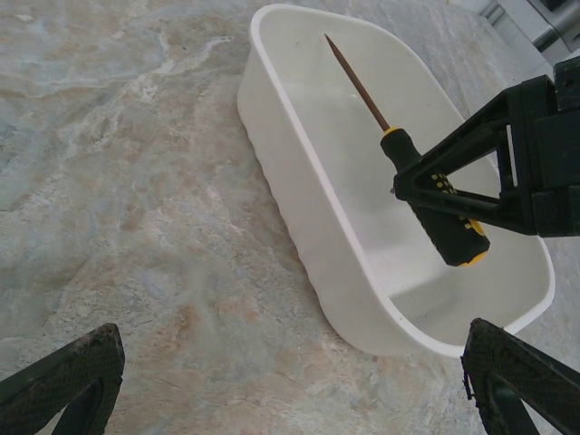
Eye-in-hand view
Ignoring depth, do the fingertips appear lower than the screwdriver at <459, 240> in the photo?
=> Yes.
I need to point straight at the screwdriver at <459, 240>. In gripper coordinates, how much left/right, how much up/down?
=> The sideways and vertical offset from the gripper's axis to the screwdriver at <459, 240> is 9.2cm right and 2.6cm down.
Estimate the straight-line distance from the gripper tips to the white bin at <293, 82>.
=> The white bin at <293, 82> is located 25.2cm from the end effector's fingertips.
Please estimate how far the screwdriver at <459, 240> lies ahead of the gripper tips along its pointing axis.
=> Along where the gripper points, the separation between its tips and the screwdriver at <459, 240> is 9.7cm.
